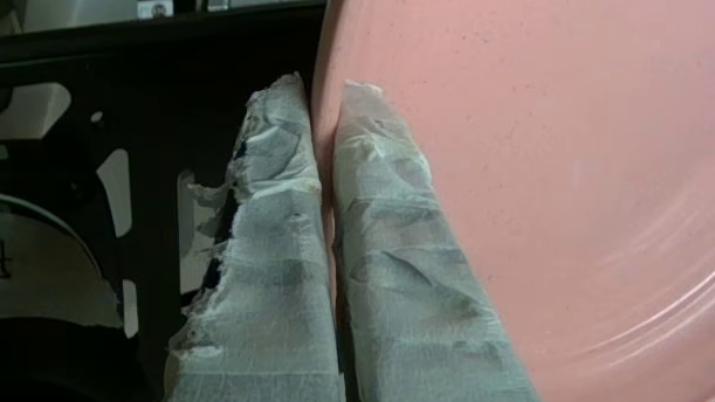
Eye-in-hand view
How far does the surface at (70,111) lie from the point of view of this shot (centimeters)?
21.3 cm
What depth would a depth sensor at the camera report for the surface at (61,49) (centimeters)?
20.3 cm
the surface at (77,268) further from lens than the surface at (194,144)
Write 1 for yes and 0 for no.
0
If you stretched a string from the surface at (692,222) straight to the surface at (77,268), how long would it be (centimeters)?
16.7 cm
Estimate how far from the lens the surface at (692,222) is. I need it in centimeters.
21.9 cm
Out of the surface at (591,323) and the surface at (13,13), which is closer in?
the surface at (591,323)
